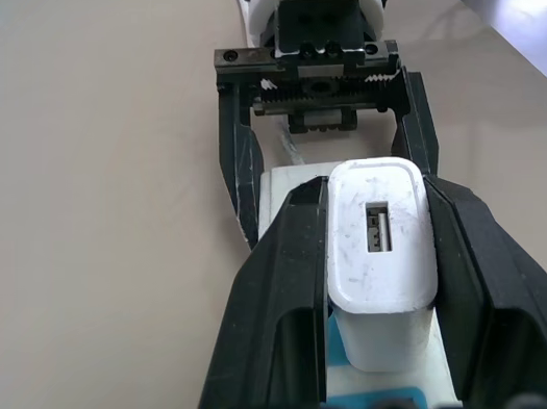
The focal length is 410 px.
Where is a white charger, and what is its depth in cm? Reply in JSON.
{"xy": [380, 248], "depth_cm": 8.8}
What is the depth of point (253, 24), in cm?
18.4
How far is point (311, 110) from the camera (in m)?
0.194
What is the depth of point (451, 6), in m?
0.293
